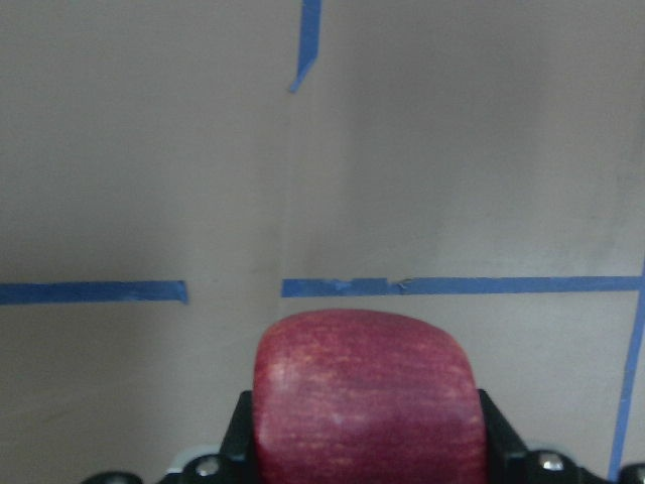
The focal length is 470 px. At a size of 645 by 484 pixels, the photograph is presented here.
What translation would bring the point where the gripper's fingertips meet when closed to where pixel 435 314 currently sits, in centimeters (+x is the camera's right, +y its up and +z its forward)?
(5.2, 1.6, 11.3)

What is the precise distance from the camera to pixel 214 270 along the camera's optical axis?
23.6cm

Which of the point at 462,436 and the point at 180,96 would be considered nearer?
the point at 462,436

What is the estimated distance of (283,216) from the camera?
241mm

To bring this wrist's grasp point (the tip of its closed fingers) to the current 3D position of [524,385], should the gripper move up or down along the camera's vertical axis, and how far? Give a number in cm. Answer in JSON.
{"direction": "down", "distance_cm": 3.3}

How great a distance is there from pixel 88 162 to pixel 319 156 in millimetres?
110

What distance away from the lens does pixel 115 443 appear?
23.4 centimetres

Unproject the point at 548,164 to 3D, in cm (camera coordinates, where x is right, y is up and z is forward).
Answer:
(13.4, 4.7, 28.0)

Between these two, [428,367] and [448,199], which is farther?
[448,199]

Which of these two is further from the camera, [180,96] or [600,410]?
[600,410]

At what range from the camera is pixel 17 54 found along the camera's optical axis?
20.0 cm

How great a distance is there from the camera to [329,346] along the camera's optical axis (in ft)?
0.460

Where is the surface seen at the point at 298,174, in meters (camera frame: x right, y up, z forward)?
(-0.014, 0.035, 0.240)

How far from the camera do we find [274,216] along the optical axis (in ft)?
0.787

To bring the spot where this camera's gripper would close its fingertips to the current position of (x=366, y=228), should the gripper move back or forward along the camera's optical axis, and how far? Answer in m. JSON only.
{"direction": "forward", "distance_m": 0.094}

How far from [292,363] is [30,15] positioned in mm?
188

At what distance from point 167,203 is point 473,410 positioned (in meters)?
0.164

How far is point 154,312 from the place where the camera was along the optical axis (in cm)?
23.1

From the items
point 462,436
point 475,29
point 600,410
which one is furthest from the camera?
point 600,410

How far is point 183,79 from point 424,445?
0.186 meters

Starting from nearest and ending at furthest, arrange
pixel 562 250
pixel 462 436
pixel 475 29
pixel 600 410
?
pixel 462 436 < pixel 475 29 < pixel 562 250 < pixel 600 410

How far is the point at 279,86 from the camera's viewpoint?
0.231m

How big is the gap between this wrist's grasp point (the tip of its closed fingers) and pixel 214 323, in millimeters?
106

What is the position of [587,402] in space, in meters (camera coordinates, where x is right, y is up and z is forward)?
(0.177, -0.107, 0.315)

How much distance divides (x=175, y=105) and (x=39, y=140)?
0.061 meters

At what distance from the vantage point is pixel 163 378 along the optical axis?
0.776 ft

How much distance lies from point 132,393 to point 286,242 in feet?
0.354
